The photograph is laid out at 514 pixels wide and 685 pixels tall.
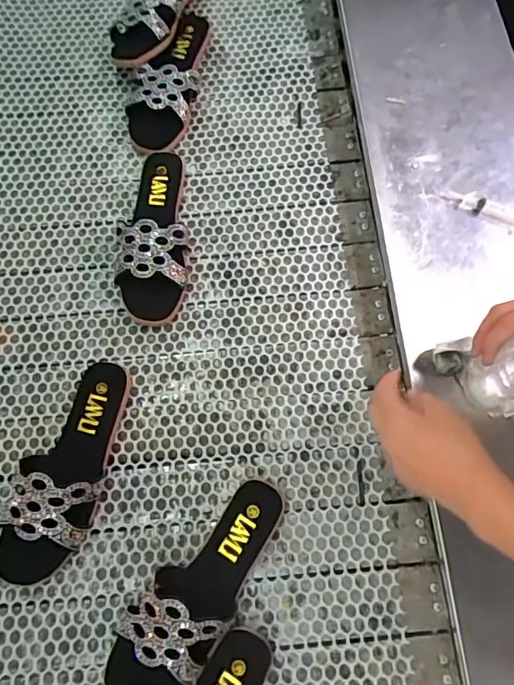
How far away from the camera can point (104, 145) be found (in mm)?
733

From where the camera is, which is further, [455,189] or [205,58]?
[205,58]

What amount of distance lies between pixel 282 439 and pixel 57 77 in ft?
2.062

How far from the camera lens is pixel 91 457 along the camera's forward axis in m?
0.571

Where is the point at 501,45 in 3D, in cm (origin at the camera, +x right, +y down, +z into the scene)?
(35.9, -43.6, 75.2)

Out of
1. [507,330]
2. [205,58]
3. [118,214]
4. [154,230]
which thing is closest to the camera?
[507,330]

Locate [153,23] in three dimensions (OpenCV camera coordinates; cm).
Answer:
(-14.6, -45.2, 72.5)

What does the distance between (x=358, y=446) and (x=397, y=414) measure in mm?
125

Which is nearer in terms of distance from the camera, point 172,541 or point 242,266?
point 172,541

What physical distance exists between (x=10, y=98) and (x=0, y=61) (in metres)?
0.074

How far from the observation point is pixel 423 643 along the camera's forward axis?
528 millimetres

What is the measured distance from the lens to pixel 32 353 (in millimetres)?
631

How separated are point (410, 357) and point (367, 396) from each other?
4.36 inches

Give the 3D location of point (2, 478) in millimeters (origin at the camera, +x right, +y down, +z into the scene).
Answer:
(-291, 155, 584)

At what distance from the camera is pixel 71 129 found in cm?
74.3

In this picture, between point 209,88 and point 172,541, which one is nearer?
point 172,541

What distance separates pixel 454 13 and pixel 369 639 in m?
0.848

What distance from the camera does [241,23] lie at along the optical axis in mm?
800

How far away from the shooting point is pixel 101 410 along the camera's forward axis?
0.587 m

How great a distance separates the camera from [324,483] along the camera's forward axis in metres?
0.581

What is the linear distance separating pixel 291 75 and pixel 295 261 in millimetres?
308

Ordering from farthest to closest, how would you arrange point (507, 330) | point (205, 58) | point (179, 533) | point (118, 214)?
point (205, 58)
point (118, 214)
point (179, 533)
point (507, 330)

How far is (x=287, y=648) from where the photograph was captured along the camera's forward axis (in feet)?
1.728
